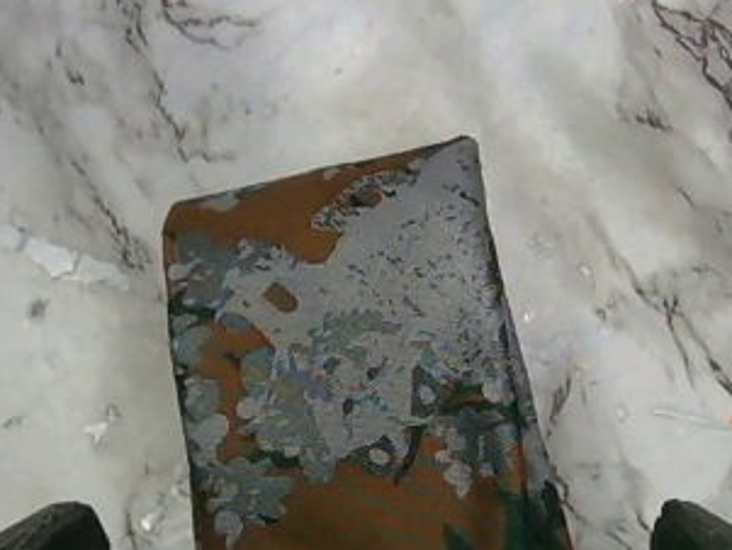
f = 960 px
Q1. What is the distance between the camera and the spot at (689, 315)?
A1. 7.8in.

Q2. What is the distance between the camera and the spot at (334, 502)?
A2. 5.8in.

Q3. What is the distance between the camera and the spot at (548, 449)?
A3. 7.7in.

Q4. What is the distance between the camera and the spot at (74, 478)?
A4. 8.1in.

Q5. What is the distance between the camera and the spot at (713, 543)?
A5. 4.5in.

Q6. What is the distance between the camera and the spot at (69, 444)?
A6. 8.2in.

